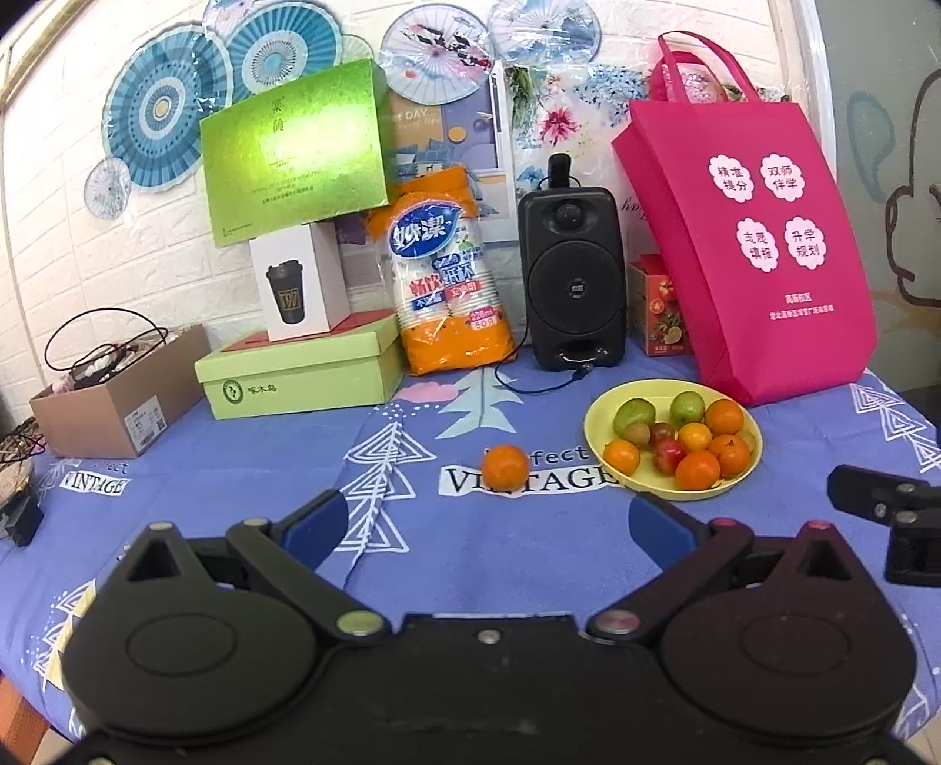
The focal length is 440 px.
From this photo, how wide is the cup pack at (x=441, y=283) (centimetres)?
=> Around 13.0 centimetres, I'd say.
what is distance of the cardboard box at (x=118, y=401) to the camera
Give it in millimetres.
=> 451 millimetres, roughly.
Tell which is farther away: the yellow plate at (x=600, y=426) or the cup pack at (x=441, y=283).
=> The cup pack sits farther back.
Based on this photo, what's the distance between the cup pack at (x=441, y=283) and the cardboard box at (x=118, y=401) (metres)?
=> Close to 0.493 metres.
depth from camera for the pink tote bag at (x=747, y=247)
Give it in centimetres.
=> It's 44.7 centimetres away.
